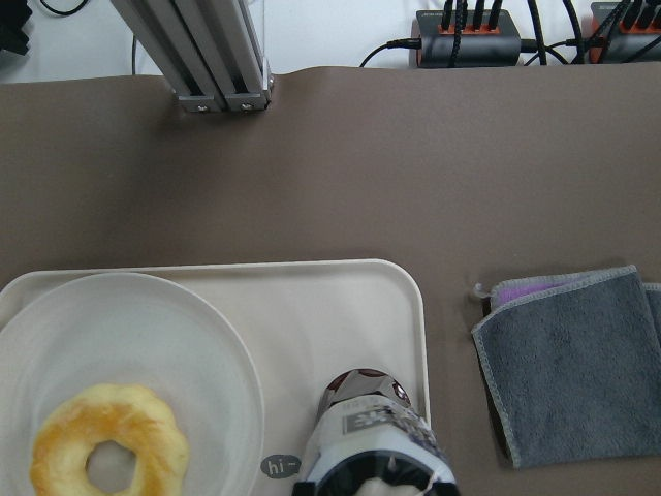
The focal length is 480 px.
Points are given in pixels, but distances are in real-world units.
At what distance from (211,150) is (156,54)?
8.6 cm

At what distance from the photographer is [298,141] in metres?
0.36

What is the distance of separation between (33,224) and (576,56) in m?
0.49

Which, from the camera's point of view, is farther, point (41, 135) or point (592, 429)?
point (41, 135)

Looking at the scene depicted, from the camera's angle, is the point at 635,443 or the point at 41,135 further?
the point at 41,135

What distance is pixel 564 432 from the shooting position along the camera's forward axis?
1.060ft

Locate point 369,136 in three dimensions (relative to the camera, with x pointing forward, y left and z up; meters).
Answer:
(0.365, -0.029, 0.084)

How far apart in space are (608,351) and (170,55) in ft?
1.16

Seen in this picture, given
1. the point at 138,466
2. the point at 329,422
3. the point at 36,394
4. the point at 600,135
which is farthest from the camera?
the point at 600,135

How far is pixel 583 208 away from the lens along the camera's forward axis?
35.5 cm

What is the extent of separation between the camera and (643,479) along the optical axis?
328 millimetres

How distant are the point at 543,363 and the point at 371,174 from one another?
0.596ft

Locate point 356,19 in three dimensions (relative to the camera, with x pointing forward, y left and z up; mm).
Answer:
(469, -25, 223)

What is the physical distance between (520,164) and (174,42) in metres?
0.26

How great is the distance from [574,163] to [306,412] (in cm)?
27.0

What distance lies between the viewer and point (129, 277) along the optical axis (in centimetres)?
32.9

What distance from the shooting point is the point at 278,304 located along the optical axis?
0.35m

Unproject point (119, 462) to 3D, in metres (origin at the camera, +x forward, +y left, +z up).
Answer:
(0.328, 0.146, -0.149)

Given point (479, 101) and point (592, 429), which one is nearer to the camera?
point (592, 429)

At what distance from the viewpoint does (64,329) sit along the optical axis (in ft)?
1.12

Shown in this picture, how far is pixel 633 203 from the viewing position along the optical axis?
355 mm

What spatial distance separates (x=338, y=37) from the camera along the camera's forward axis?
1.528 feet

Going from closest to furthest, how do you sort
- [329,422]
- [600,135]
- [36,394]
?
[329,422] < [36,394] < [600,135]
